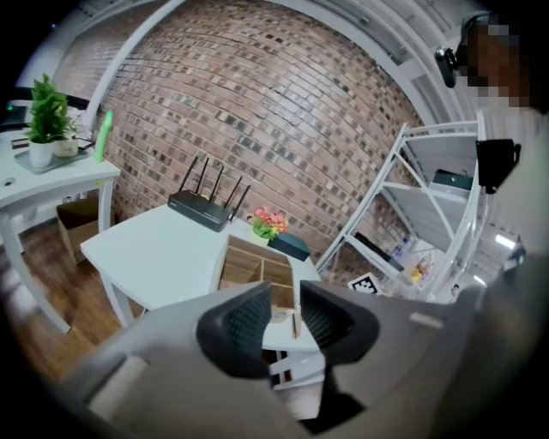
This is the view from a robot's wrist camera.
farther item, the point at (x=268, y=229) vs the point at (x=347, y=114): the point at (x=347, y=114)
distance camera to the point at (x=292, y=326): 0.284 m
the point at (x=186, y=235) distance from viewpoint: 0.368 m
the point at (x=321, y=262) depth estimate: 0.815 m
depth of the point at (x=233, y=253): 0.284 m
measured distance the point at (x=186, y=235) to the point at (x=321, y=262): 0.777 m
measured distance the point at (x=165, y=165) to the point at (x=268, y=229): 0.713 m
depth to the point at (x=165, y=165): 0.577 m
